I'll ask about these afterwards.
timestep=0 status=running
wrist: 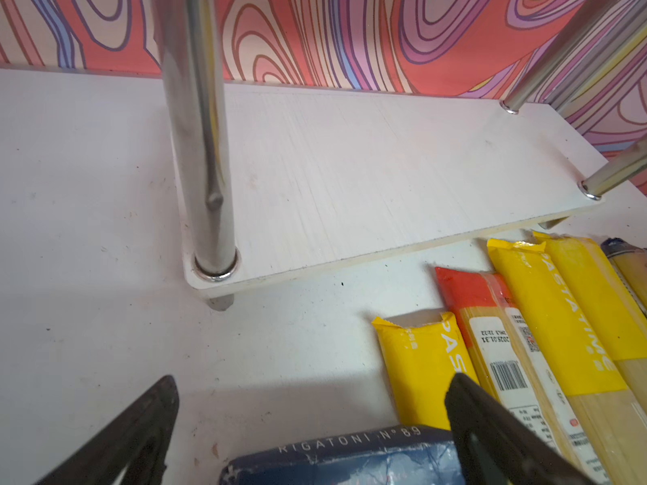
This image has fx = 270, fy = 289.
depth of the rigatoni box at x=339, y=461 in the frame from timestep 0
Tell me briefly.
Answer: Around 14.2 centimeters.
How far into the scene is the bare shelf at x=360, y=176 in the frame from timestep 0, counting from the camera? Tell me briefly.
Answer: Looks like 26.3 centimeters.
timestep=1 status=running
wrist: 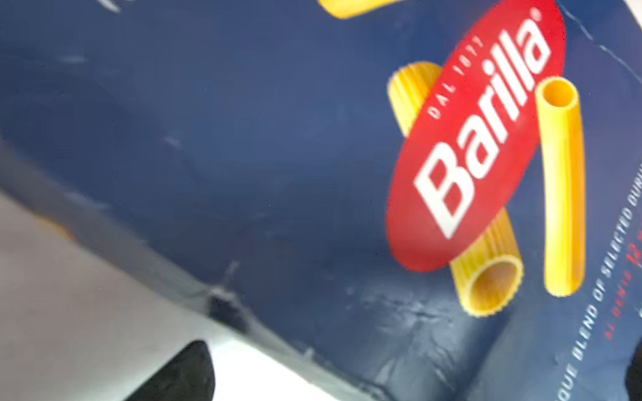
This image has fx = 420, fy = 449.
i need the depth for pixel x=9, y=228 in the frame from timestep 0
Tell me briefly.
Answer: 21.5 centimeters from the camera.
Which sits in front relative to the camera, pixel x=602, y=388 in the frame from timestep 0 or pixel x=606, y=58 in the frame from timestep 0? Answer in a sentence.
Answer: Pixel x=602, y=388 in the frame from timestep 0 is the nearer one.
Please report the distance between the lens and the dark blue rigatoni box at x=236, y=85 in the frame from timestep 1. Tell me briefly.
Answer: Close to 8.8 centimeters.
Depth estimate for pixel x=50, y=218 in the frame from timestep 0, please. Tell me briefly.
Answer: About 22.8 centimeters from the camera.
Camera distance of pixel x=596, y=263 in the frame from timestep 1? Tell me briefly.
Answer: 12.0 centimeters, roughly.
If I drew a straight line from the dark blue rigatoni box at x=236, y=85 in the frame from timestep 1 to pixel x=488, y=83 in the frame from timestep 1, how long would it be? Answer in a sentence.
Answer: I'd say 6.4 centimeters.
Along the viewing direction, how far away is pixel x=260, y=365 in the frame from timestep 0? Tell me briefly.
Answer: Looks like 21.8 centimeters.
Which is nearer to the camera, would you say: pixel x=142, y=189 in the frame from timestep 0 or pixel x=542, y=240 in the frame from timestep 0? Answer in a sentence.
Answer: It's pixel x=142, y=189 in the frame from timestep 0.
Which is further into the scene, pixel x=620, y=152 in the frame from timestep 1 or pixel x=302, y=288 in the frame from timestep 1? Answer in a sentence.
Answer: Pixel x=620, y=152 in the frame from timestep 1 is further away.
